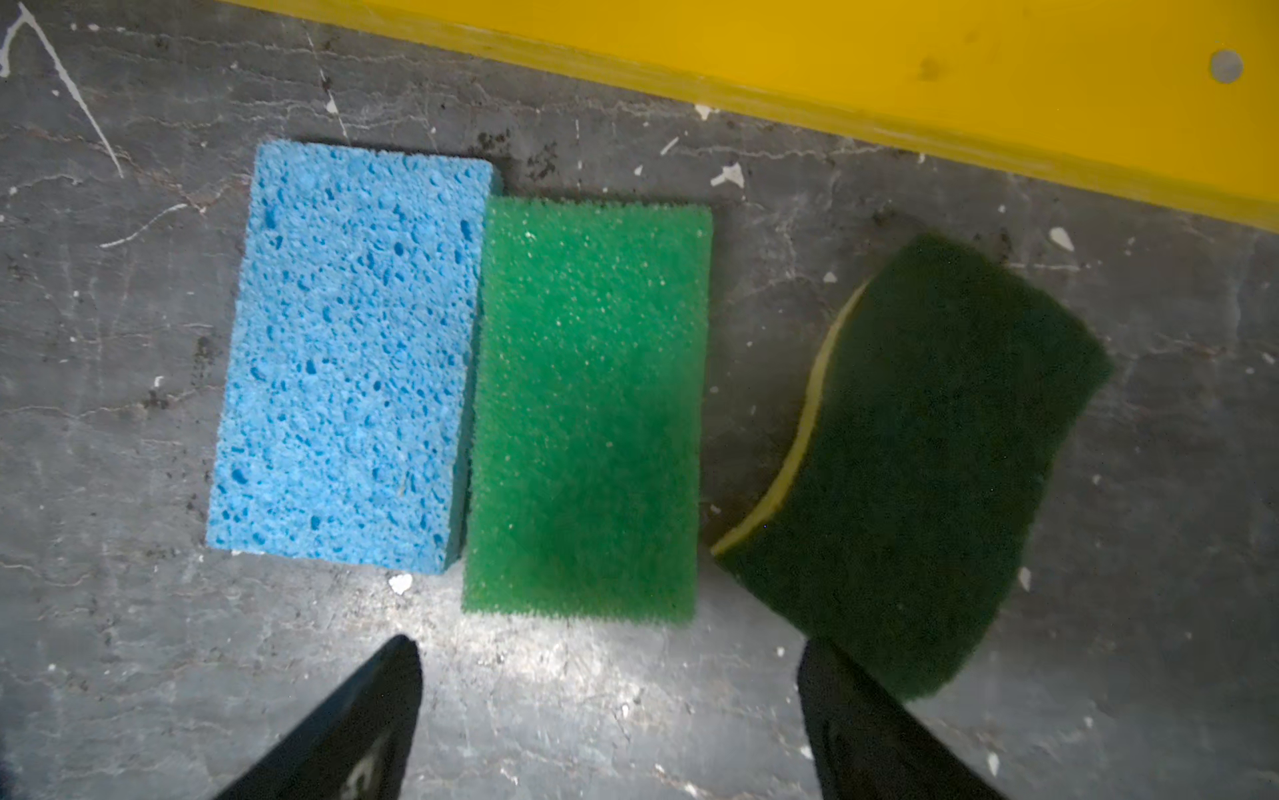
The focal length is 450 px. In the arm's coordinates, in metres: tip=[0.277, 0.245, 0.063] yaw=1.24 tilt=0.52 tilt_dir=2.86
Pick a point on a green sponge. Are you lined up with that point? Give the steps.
Green sponge: at (593, 293)
Going straight down, the gripper lands at: (611, 595)
Error right in the image: about -0.005 m
Error up in the image: about 0.081 m
Image right, in the arm's axes = (cos(yaw), sin(yaw)) = (cos(1.24), sin(1.24)) = (0.325, 0.946)
Image up, in the arm's axes = (-sin(yaw), cos(yaw)) = (-0.946, 0.325)
Move = error right * image right + error up * image up = -0.005 * (0.325, 0.946) + 0.081 * (-0.946, 0.325) = (-0.078, 0.022) m
Target = tip + move = (0.277, 0.245) + (-0.078, 0.022) = (0.199, 0.267) m
Length of the move = sqrt((-0.078)^2 + 0.022^2) = 0.081 m
Lined up (within 0.02 m)? 0.081 >= 0.02, so no
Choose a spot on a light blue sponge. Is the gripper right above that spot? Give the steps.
Light blue sponge: at (340, 479)
Going straight down, the gripper lands at: (611, 595)
Error right in the image: about -0.083 m
Error up in the image: about 0.031 m
Image right, in the arm's axes = (cos(yaw), sin(yaw)) = (cos(1.24), sin(1.24)) = (0.325, 0.946)
Image up, in the arm's axes = (-sin(yaw), cos(yaw)) = (-0.946, 0.325)
Move = error right * image right + error up * image up = -0.083 * (0.325, 0.946) + 0.031 * (-0.946, 0.325) = (-0.056, -0.068) m
Target = tip + move = (0.277, 0.245) + (-0.056, -0.068) = (0.221, 0.177) m
Length of the move = sqrt((-0.056)^2 + (-0.068)^2) = 0.088 m
Lined up (within 0.02 m)? 0.088 >= 0.02, so no
